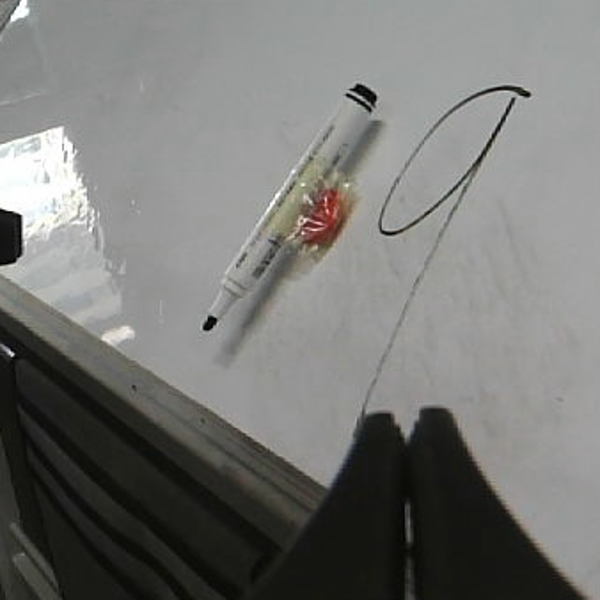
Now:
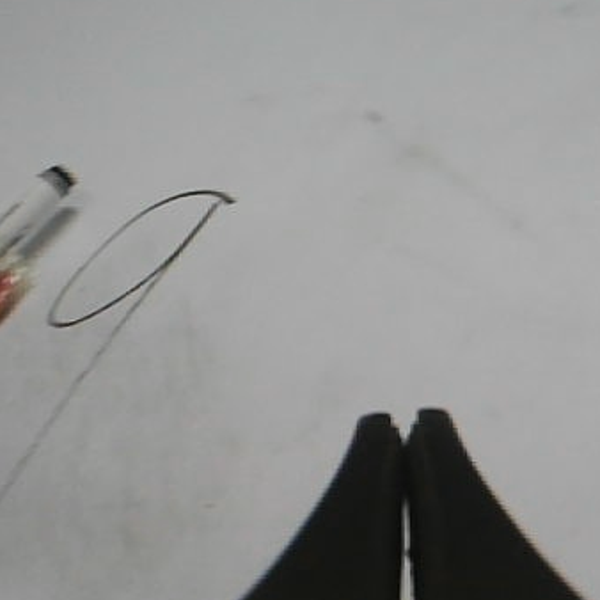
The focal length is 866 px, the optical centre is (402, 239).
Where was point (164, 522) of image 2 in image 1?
[517, 412]
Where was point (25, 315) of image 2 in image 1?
[357, 227]
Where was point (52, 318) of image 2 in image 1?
[381, 228]
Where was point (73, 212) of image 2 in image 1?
[380, 126]
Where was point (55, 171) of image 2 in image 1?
[359, 89]
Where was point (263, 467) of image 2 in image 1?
out of view
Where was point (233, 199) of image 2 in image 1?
[528, 92]
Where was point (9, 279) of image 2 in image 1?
[338, 196]
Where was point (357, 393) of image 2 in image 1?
out of view
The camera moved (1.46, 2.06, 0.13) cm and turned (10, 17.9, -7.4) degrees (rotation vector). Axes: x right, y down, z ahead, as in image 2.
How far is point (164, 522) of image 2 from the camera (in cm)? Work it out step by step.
Same point in image 1: (517, 412)
Lens distortion: small
Without the rotation = (517, 412) rotated by (-10, -17.9, 7.4) degrees = (208, 577)
Disparity in y = 577 - 522 = 55 px
Pixels from centre = 577 - 239 = 338 px
Depth = (focal length * move down - pixels from centre * move ahead) / disparity = (866 * 2.06 - 338 * 0.13) / 55 = (1783.96 - 43.94) / 55 = 1740.02 / 55 = 31.6 cm
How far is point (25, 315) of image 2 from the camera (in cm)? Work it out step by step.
Same point in image 1: (357, 227)
Lens distortion: small
Without the rotation = (357, 227) rotated by (-10, -17.9, 7.4) degrees = (61, 360)
Disparity in y = 360 - 315 = 45 px
Pixels from centre = 360 - 239 = 121 px
Depth = (focal length * move down - pixels from centre * move ahead) / disparity = (866 * 2.06 - 121 * 0.13) / 45 = (1783.96 - 15.73) / 45 = 1768.23 / 45 = 39.3 cm
